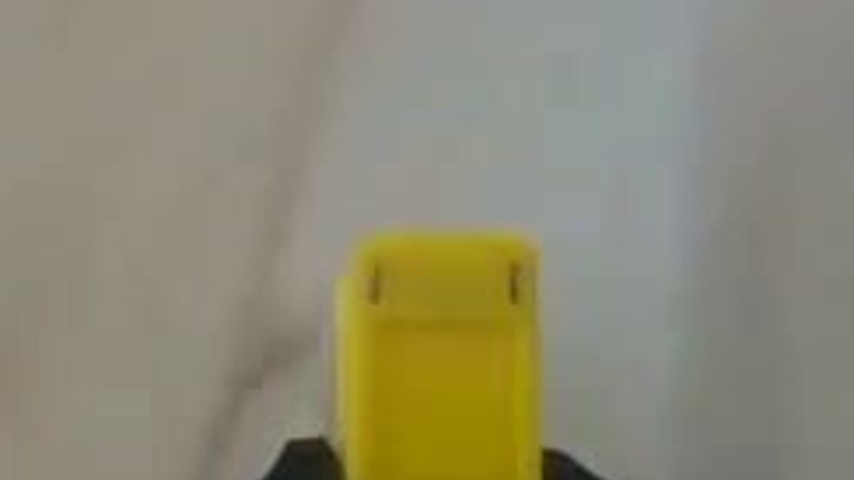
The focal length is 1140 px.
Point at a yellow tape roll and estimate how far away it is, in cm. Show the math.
Location: (442, 474)
Edge pixels: (344, 469), (540, 469)
Size in the image = 540 - 344 = 196 px
True size: about 1.7 cm
Distance from the camera = focal length * true size / size in the image = 1140 * 1.7 / 196 = 9.9 cm
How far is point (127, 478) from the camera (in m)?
0.119
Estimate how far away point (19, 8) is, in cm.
14.6
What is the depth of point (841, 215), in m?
0.132
